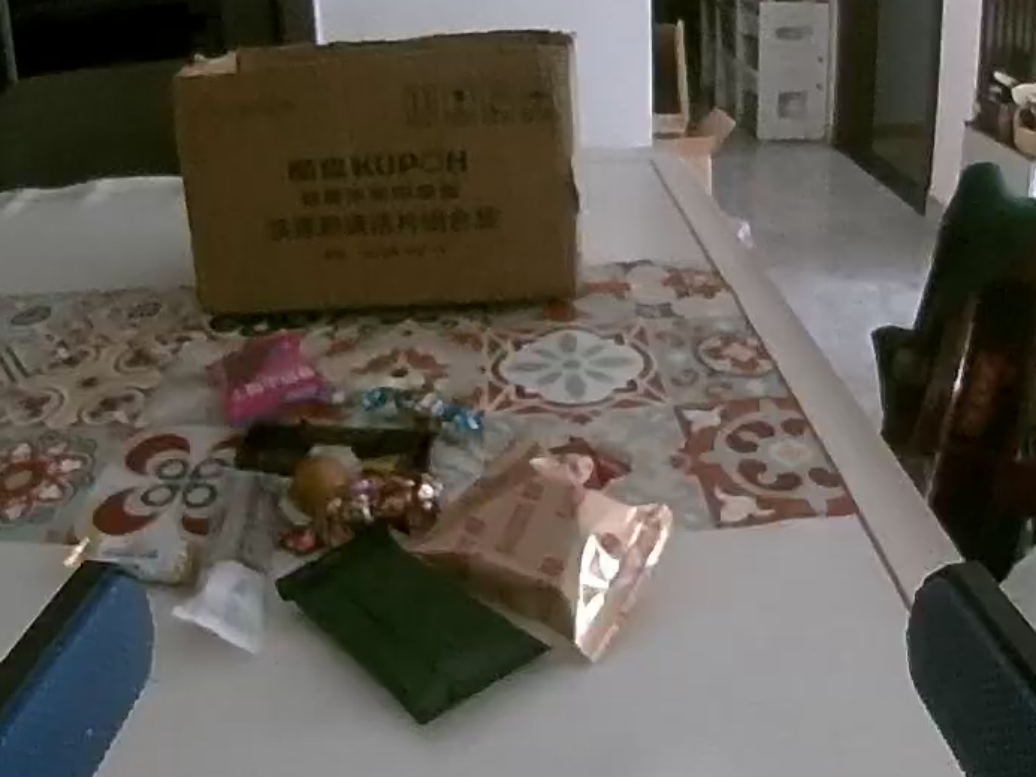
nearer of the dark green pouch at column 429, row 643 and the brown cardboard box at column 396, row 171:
The dark green pouch.
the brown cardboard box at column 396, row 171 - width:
15.2 centimeters.
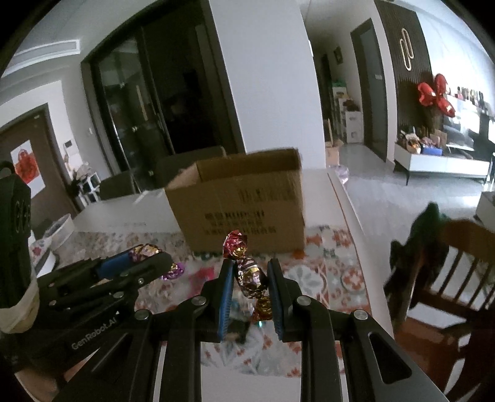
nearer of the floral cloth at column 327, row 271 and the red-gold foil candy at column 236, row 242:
The red-gold foil candy.
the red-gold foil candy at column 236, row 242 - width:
1.5 centimeters.
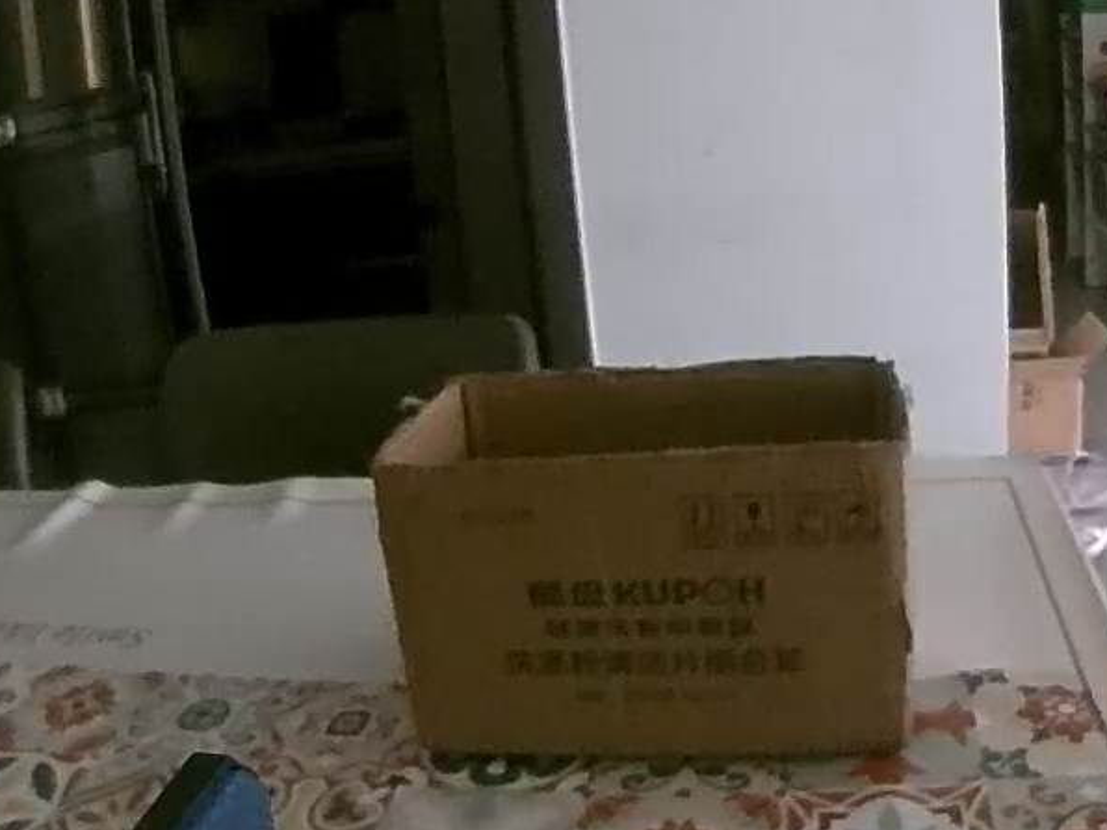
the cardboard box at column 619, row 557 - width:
22.5 centimeters.
